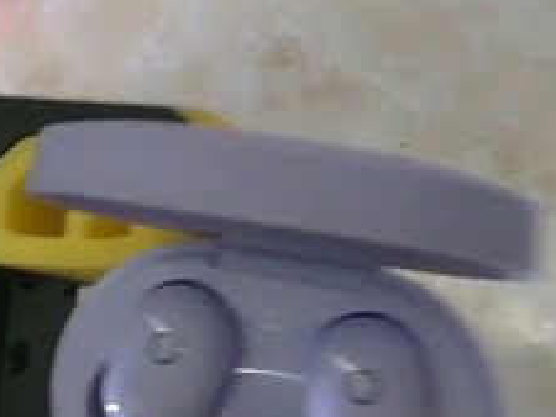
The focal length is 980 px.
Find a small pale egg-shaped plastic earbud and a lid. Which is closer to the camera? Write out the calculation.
Small pale egg-shaped plastic earbud: at (166, 376), depth ≈ 12.4 cm
Lid: at (354, 208), depth ≈ 9.3 cm
Depths: 9.3 < 12.4
Closer: lid
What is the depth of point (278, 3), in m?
0.380
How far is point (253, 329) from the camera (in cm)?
12.6
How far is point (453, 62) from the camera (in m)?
0.336
